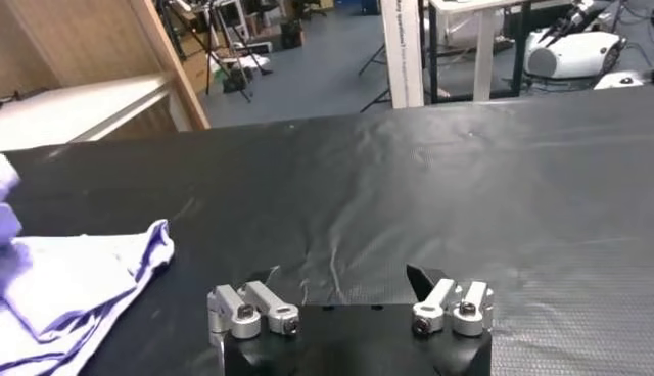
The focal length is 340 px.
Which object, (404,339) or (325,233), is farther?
(325,233)

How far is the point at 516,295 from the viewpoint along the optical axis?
0.25 metres

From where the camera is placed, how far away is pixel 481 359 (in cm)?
13.6

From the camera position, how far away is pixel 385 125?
0.52m

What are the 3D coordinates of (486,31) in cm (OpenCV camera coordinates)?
(58.1, -59.6, 122.3)

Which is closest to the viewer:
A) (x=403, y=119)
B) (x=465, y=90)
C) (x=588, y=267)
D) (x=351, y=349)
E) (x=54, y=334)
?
(x=351, y=349)

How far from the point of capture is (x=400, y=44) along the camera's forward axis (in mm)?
1133

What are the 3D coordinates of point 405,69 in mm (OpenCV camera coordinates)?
(269, -434, 1180)

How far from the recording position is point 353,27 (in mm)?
5325

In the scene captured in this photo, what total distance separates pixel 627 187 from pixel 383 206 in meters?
0.23

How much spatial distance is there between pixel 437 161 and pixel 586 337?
23.8cm

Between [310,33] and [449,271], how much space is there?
233.86 inches

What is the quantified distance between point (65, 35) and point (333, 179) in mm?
1665

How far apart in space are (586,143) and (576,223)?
143mm

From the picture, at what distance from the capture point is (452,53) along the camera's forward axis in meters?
3.19

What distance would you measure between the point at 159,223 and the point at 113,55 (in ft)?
4.98

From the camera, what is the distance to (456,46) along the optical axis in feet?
10.82

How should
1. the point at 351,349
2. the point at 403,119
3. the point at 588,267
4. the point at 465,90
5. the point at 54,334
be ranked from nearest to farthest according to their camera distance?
the point at 351,349, the point at 588,267, the point at 54,334, the point at 403,119, the point at 465,90

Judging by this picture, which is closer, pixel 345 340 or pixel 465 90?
pixel 345 340

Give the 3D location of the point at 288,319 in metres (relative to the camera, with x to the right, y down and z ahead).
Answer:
(-0.018, 0.056, 0.149)

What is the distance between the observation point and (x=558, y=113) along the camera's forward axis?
1.455 ft

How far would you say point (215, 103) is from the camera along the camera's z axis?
352.6cm
